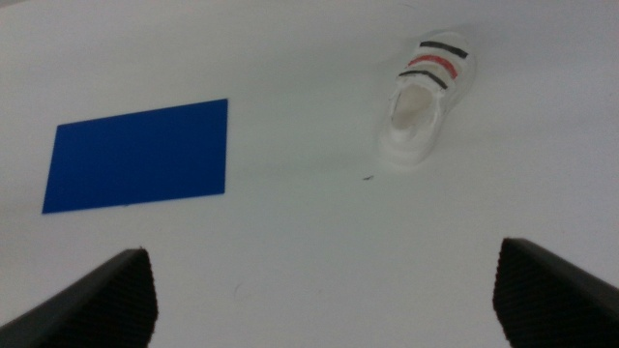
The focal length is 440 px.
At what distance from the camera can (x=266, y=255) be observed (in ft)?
1.259

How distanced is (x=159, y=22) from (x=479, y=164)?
390 millimetres

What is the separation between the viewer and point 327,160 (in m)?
0.404

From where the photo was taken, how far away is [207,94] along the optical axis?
1.521 feet

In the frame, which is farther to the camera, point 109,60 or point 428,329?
point 109,60

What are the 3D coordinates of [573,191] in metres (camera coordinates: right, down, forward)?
(0.206, 0.015, 0.344)

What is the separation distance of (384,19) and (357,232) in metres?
0.217

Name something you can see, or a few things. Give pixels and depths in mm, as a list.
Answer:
- shoe [424,101]: 365 mm
- mat [137,154]: 452 mm

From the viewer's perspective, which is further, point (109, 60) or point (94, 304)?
point (109, 60)

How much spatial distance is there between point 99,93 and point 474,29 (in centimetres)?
40.4

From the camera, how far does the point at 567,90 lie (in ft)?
1.218

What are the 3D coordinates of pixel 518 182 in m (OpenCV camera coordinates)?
(0.169, 0.007, 0.355)

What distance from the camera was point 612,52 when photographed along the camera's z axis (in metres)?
0.373

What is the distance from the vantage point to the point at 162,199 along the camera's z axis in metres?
0.427

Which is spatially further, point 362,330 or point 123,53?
point 123,53

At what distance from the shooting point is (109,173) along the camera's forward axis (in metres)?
0.451

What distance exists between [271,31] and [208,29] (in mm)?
77

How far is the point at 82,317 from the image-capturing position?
86 millimetres
